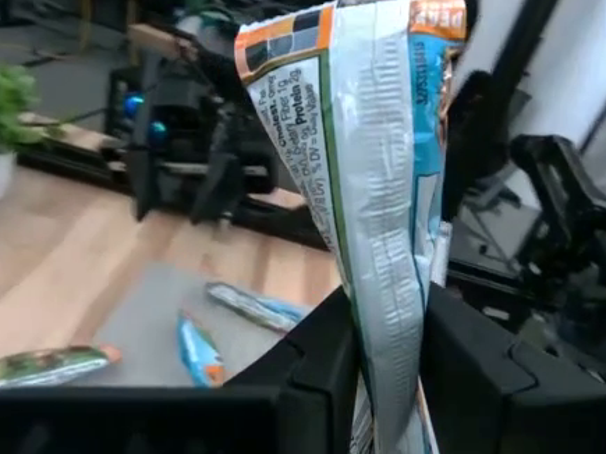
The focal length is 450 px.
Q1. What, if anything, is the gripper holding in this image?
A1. A wrapped snack bar

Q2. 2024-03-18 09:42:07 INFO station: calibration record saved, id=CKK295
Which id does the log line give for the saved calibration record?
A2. The log line gives the id CKK295.

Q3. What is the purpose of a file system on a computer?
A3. A file system organizes how data is stored and retrieved on a storage device.

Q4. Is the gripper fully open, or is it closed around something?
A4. Closed around something

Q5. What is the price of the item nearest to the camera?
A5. The photo cannot show that

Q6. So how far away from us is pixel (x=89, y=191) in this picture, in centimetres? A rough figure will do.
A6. 67 cm

